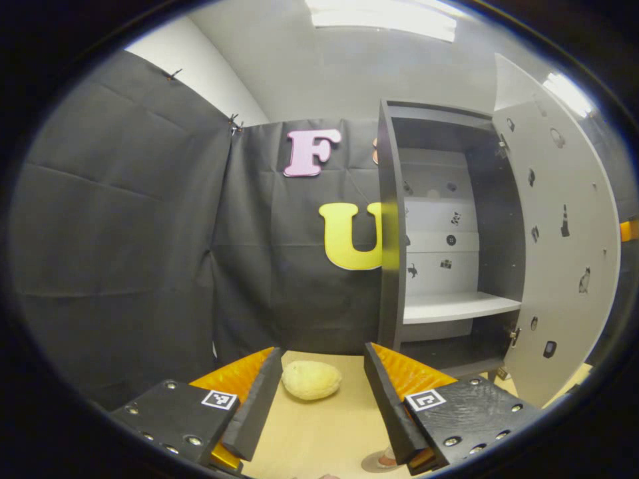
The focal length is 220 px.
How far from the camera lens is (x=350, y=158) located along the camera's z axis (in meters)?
0.93

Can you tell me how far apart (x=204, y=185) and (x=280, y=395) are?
987mm

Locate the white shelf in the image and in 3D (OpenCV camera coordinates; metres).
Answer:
(457, 306), at (0.356, 0.194, 0.440)

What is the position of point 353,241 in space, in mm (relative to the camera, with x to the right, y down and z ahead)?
(131, 10, 819)

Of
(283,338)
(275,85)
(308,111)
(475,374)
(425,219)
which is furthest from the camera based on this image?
(308,111)

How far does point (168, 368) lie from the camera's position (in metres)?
0.51

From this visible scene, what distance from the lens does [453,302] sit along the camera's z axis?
1.592 feet

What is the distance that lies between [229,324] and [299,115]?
101.60 inches

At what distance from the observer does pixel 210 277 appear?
84.7 centimetres

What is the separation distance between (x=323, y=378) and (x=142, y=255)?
2.391 ft

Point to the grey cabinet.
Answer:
(391,219)

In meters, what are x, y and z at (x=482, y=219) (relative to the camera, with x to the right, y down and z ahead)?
(0.575, -0.083, 0.591)

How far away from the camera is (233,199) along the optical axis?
2.974ft

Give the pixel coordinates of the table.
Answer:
(324,432)

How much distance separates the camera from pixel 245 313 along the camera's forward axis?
2.784 ft

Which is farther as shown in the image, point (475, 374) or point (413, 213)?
point (413, 213)

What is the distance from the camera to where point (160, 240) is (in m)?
0.63

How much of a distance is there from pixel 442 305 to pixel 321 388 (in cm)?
41.0

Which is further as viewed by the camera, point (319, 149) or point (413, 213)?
point (319, 149)

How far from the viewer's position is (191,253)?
0.76 metres
